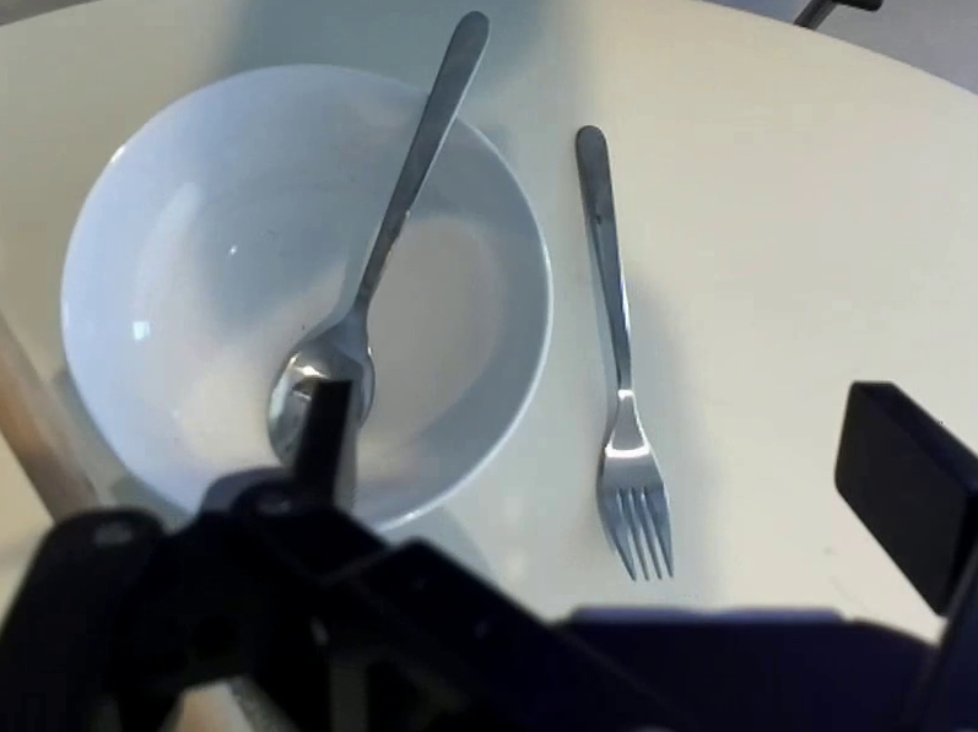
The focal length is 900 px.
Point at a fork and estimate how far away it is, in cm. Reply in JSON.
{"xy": [605, 237], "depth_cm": 38.5}
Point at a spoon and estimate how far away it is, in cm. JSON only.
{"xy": [412, 175], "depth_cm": 34.2}
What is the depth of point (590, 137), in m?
0.395
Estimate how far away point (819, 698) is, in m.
0.085
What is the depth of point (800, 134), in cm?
40.4
